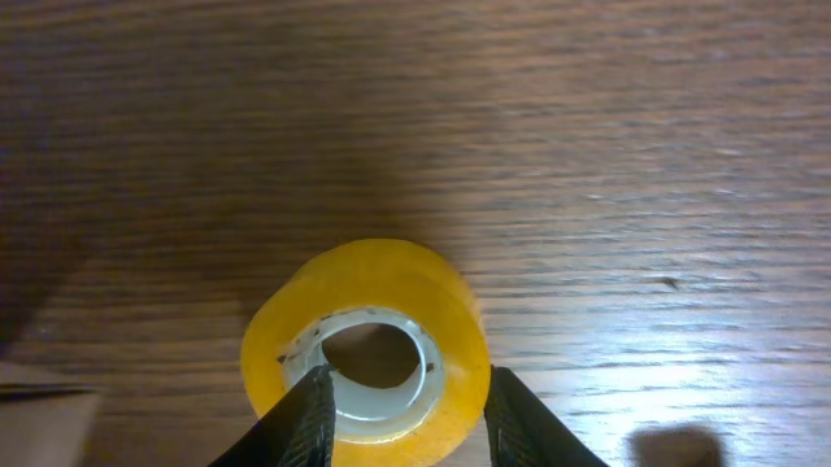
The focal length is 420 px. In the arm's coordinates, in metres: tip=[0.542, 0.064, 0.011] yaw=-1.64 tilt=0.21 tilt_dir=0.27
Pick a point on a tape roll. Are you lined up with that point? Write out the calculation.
Tape roll: at (379, 280)
Where the gripper would land: (411, 383)
Error right in the picture ≈ -0.007 m
Error up in the picture ≈ 0.025 m
Picture right, in the arm's axes = (cos(yaw), sin(yaw)) = (cos(-1.64), sin(-1.64)) = (-0.069, -0.998)
Picture up, in the arm's axes = (-sin(yaw), cos(yaw)) = (0.998, -0.069)
Move = error right × picture right + error up × picture up = -0.007 × (-0.069, -0.998) + 0.025 × (0.998, -0.069) = (0.025, 0.005) m
Target = tip + move = (0.542, 0.064) + (0.025, 0.005) = (0.567, 0.069) m
Length of the move = √(0.025² + 0.005²) = 0.025 m
Lined up (within 0.02 m)? 0.025 ≥ 0.02, so no
